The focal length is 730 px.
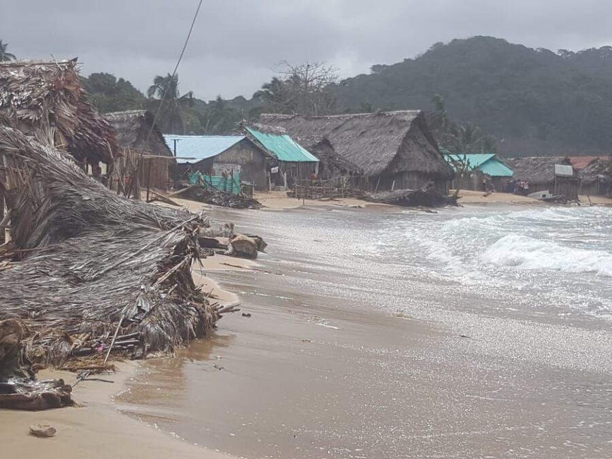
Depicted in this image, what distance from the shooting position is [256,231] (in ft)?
56.4

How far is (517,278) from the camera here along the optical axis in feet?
38.5

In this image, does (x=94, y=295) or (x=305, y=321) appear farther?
(x=305, y=321)

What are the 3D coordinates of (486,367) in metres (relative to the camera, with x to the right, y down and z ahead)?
(1.39, 1.06, 5.66)

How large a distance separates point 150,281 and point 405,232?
16.2m

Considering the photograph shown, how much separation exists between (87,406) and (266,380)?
1.32 metres

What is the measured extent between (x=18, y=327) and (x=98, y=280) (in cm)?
207

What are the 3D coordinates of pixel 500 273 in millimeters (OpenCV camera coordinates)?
(3268, 742, 12346)

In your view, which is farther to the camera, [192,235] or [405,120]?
[405,120]

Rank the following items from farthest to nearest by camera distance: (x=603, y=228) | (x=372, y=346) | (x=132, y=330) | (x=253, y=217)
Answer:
(x=603, y=228)
(x=253, y=217)
(x=372, y=346)
(x=132, y=330)

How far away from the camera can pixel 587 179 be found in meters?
58.9

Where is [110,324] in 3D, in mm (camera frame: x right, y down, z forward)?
(-1330, 643, 4959)

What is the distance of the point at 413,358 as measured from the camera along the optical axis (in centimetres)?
581

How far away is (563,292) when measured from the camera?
10.3 metres

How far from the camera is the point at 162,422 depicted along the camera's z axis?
3754mm

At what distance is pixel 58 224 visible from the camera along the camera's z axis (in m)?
6.51

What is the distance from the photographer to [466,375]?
536cm

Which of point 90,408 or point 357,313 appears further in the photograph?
point 357,313

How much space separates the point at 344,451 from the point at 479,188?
53000 mm

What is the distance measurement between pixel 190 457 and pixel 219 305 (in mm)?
3383

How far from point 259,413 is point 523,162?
2308 inches

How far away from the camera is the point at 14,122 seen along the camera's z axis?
34.0ft

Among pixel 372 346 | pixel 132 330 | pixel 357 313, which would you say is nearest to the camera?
pixel 132 330
